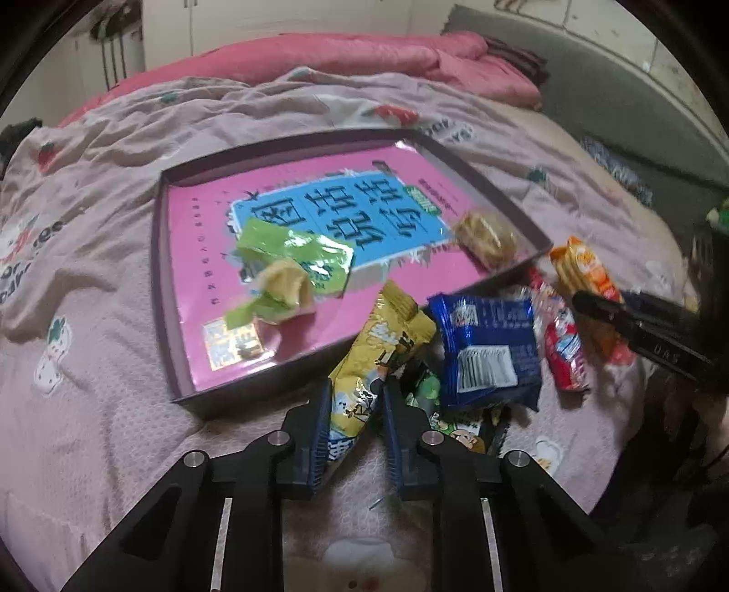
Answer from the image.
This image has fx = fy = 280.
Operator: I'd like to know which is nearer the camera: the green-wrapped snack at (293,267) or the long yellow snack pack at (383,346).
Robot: The long yellow snack pack.
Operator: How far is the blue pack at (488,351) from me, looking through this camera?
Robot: 125 mm.
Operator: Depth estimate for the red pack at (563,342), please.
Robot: 165 mm.
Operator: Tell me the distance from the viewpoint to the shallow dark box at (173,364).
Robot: 119 mm.
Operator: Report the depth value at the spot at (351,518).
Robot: 111 mm.
